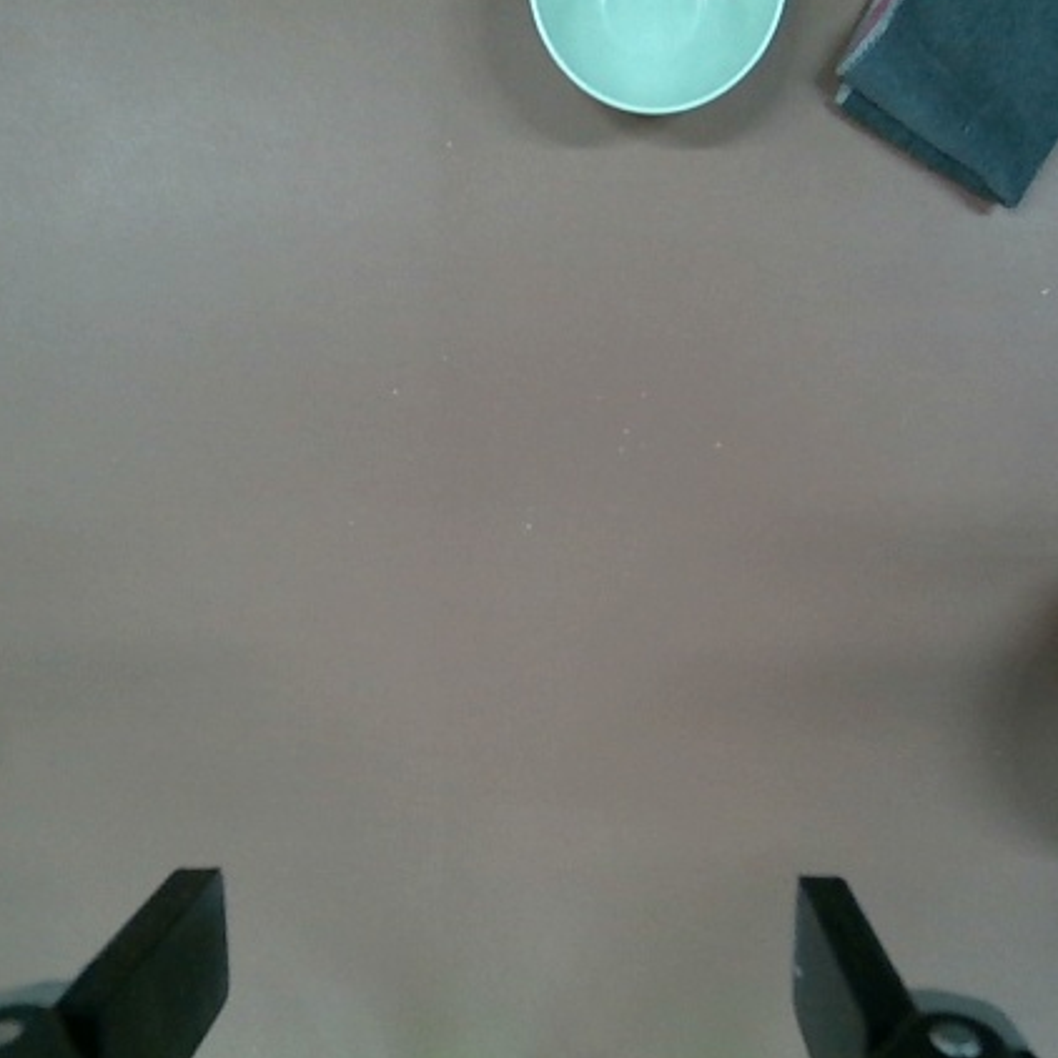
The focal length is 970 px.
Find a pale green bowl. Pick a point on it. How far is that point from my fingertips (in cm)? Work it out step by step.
Where the fingertips would meet: pixel (519, 898), depth ≈ 16.4 cm
Pale green bowl: pixel (658, 26), depth ≈ 48.7 cm
Ahead = object depth − fingertip depth = 48.7 − 16.4 = 32.3 cm
Right of the fingertips ≈ 4.9 cm
Down from the fingertips ≈ -32.2 cm
Distance = √(ahead² + right² + down²) = √(32.3² + 4.9² + (-32.2)²) = 45.9 cm
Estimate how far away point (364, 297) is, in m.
0.533
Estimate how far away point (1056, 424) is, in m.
0.546
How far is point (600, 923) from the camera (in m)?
0.631
